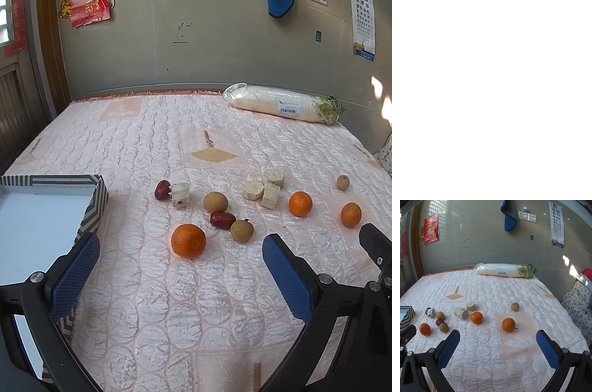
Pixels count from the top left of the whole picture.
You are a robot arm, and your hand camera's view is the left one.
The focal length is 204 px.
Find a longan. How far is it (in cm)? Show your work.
Position in the image: (242, 230)
Opposite edges: (232, 238), (251, 223)
Apparent span = sqrt((251 - 232)**2 + (238 - 223)**2) = 24 px
Actual span ~ 2.5 cm
Depth = focal length * actual span / apparent span = 204 * 2.5 / 24 = 21.2 cm
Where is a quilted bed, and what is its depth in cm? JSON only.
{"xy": [150, 296], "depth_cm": 16.2}
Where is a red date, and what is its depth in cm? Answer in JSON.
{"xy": [222, 220], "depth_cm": 21.3}
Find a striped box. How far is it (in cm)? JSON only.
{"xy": [100, 197], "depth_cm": 22.8}
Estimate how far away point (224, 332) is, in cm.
13.4
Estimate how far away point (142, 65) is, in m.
0.648
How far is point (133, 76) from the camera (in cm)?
67.4
